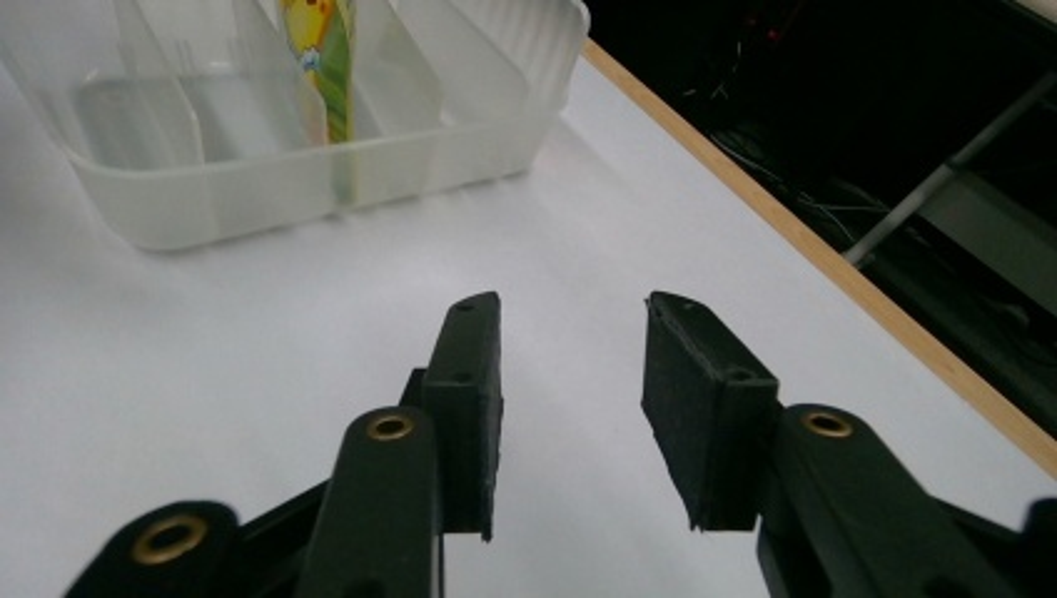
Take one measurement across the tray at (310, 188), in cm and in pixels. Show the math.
True size ≈ 24.1 cm
Opposite edges: (48, 125), (554, 125)
Size in pixels = 554 − 48 = 506 px
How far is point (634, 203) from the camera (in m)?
0.346
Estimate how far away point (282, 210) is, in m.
0.234
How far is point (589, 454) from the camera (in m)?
0.226
